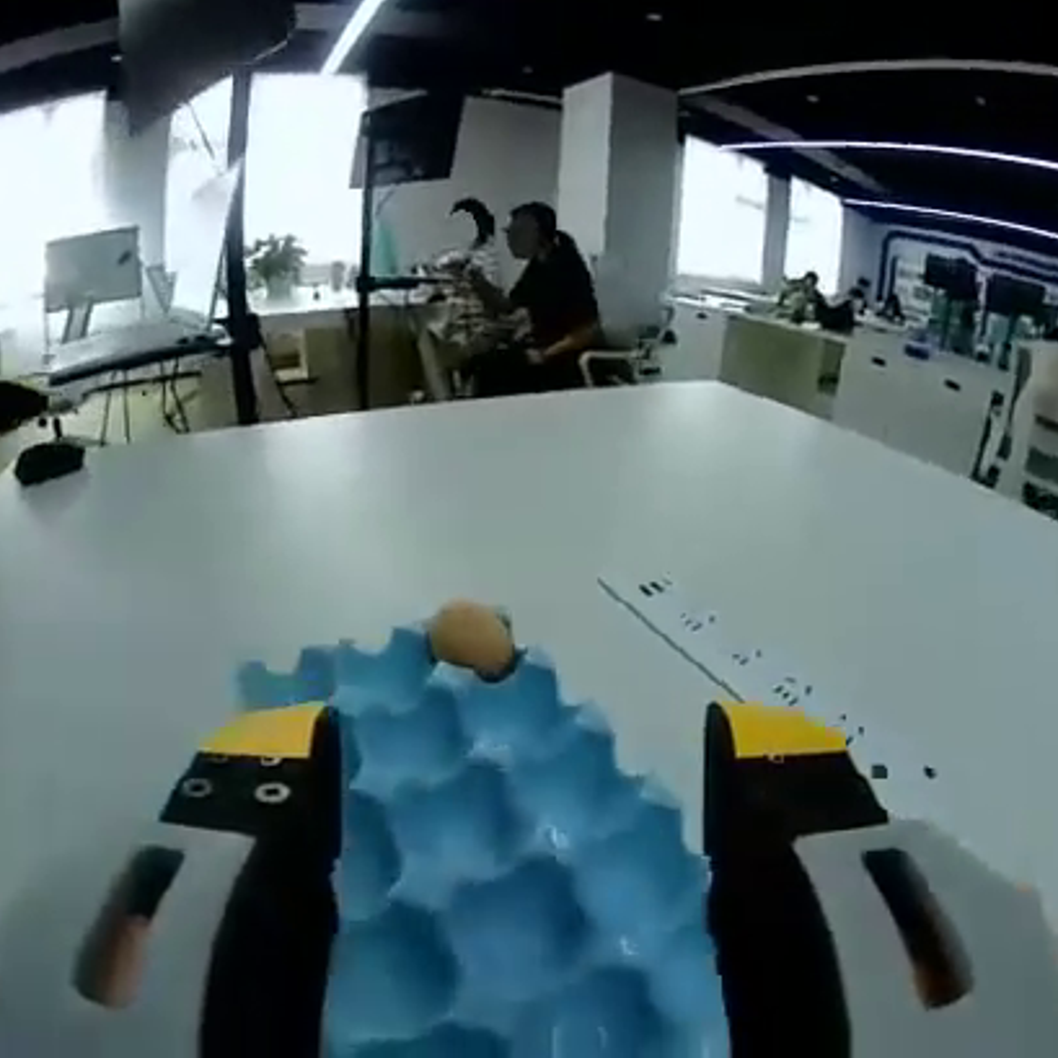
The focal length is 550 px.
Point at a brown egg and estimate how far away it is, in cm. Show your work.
Pixel: (472, 637)
Endpoints: (432, 621), (514, 653)
Size in the image = √((514 − 432)² + (653 − 621)²) = 88 px
Actual size ≈ 4.2 cm
Depth = focal length × actual size / size in the image = 550 × 4.2 / 88 = 26.2 cm
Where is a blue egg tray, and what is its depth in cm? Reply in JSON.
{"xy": [523, 883], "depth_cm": 13.8}
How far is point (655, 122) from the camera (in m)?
3.726
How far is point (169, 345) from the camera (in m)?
0.600
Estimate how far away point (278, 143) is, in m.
3.408
